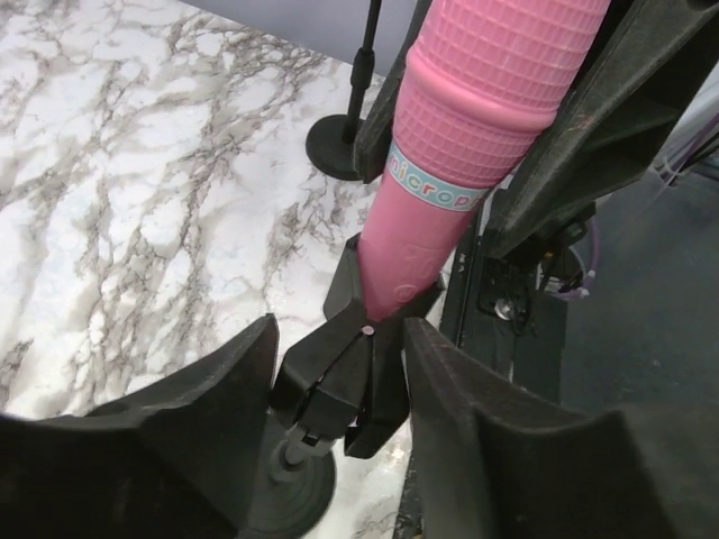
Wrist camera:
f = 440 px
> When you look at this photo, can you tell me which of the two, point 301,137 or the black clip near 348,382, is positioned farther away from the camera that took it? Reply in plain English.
Comparing the black clip near 348,382 and point 301,137, the more distant object is point 301,137.
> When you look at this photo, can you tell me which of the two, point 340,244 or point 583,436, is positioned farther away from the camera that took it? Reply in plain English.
Comparing point 583,436 and point 340,244, the more distant object is point 340,244.
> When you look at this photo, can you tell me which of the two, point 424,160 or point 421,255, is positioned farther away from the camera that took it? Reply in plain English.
Comparing point 421,255 and point 424,160, the more distant object is point 421,255.
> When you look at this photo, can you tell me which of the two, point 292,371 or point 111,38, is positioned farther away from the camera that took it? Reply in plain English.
Comparing point 111,38 and point 292,371, the more distant object is point 111,38.
